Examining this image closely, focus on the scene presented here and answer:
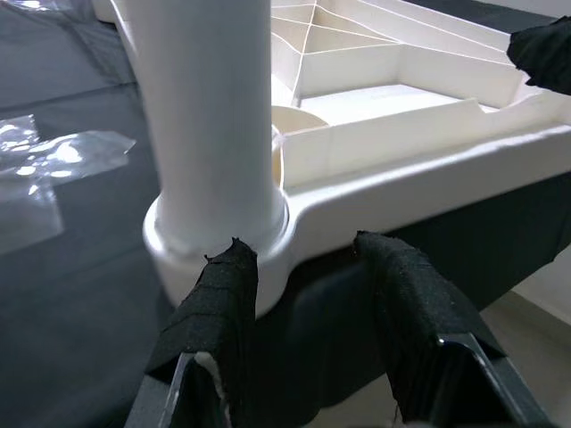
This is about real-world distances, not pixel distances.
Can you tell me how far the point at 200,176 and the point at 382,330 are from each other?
0.06 m

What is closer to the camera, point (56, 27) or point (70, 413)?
point (70, 413)

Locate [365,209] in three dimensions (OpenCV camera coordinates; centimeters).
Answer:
(3.5, -0.1, 16.9)

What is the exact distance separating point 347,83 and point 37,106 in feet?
0.81

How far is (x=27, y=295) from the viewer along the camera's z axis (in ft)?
0.50

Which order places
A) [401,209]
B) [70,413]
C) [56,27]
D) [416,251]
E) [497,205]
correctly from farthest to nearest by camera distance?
[56,27]
[497,205]
[401,209]
[70,413]
[416,251]

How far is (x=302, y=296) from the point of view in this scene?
0.16 meters

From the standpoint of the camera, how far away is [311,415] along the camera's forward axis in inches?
7.56

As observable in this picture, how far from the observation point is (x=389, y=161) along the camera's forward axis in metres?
0.21

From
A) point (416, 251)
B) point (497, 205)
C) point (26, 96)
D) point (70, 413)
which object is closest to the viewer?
point (416, 251)

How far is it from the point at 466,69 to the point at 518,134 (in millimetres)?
92

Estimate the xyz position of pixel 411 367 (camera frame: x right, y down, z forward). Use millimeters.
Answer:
(23, 29, 69)

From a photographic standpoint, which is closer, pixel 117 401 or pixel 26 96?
pixel 117 401

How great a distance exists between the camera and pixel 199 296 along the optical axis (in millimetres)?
74

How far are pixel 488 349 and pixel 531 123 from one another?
237mm

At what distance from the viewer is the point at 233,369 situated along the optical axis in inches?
2.72

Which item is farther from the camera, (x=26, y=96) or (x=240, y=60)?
(x=26, y=96)

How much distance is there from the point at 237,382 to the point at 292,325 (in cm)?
8.9

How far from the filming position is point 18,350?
13.3 cm

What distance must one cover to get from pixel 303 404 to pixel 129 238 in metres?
0.12

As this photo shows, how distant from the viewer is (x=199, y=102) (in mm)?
89

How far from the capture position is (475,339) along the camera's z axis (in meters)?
0.06

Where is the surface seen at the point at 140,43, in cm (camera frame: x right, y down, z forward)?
(-3.4, -3.8, 8.3)
